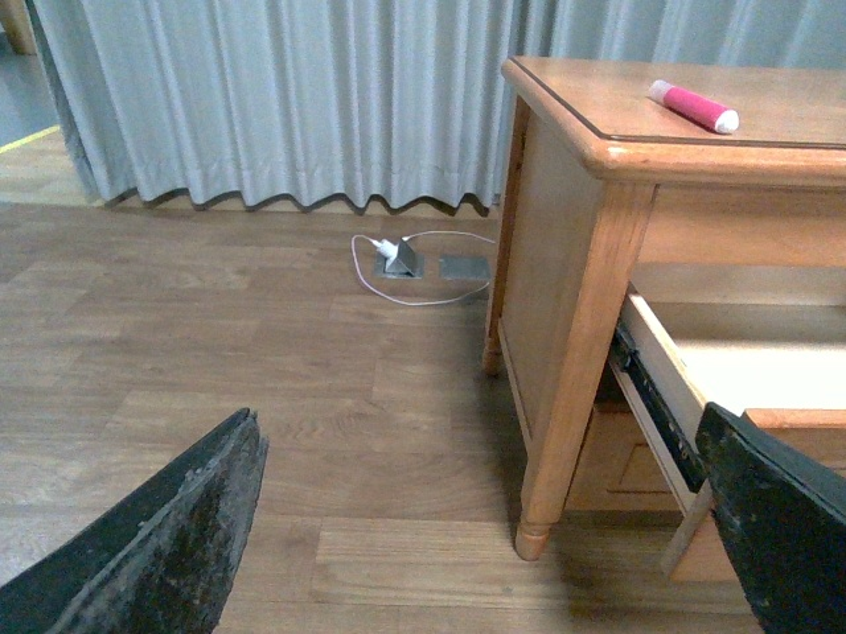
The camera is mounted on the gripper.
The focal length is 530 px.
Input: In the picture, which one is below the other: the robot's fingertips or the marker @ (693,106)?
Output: the robot's fingertips
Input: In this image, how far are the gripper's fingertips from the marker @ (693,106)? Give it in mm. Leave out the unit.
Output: 387
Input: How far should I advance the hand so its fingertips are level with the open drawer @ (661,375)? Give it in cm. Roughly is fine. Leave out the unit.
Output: 23
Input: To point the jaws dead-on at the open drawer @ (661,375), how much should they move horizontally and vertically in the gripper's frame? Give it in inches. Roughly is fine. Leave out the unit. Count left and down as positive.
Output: [-6, 6]
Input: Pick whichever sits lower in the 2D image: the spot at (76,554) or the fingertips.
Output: the spot at (76,554)
